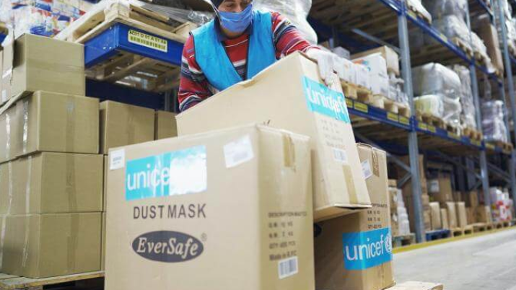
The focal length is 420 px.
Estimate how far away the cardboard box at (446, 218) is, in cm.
640.2
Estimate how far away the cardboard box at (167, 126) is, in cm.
291.0
